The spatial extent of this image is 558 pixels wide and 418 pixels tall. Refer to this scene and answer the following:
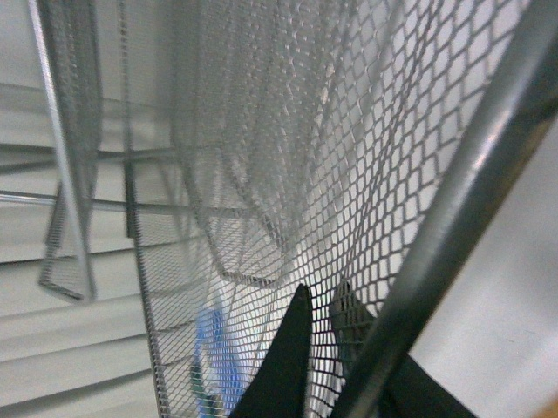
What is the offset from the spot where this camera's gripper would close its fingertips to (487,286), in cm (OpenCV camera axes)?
(7.6, 0.7, 3.8)

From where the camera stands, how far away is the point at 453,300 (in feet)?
0.501

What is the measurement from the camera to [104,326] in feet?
2.064

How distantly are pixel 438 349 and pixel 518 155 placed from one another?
140mm

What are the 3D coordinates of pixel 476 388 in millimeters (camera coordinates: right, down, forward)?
(84, 75, 146)

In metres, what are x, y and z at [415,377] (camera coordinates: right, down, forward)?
(0.025, 0.031, 0.064)

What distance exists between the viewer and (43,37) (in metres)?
0.132

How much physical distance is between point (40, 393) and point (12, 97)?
546 mm

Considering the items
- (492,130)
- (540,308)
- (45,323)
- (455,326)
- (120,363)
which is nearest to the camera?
(492,130)

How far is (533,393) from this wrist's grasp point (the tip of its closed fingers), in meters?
0.103

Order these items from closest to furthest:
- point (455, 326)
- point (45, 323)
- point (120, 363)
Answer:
point (455, 326) → point (45, 323) → point (120, 363)

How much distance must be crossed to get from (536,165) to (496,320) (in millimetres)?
61

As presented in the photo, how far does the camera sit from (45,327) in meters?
0.576

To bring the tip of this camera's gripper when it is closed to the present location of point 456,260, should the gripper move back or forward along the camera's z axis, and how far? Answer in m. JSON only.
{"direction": "back", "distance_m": 0.046}

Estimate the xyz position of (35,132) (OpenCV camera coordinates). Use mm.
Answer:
(-292, -97, 412)

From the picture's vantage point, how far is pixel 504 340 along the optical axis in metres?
0.133

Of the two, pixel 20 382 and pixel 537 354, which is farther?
pixel 20 382

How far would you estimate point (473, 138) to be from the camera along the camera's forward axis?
51mm

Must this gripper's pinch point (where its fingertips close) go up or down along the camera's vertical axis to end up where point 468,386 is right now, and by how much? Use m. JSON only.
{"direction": "down", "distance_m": 0.052}

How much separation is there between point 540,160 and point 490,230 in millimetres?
32

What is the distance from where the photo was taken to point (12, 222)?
461 millimetres

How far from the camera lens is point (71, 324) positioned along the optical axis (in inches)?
23.42

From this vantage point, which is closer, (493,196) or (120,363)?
(493,196)

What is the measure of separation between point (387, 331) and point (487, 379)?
11.3 cm

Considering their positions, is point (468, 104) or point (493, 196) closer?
point (493, 196)

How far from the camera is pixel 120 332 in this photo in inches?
25.70

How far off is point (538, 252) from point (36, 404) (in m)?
0.837
